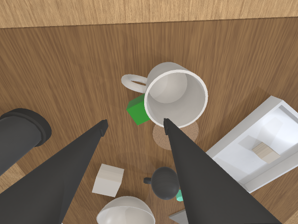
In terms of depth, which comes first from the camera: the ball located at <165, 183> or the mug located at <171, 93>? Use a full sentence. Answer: Of the ball located at <165, 183> and the mug located at <171, 93>, the one in front from the camera's view is the mug.
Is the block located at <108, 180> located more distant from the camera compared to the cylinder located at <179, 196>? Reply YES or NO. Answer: NO
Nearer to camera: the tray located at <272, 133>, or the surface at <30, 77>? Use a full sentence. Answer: Looking at the tray located at <272, 133> and the surface at <30, 77>, the camera sits closer to the surface at <30, 77>.
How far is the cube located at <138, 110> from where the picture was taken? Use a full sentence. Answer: The depth at the cube located at <138, 110> is 0.211 meters.
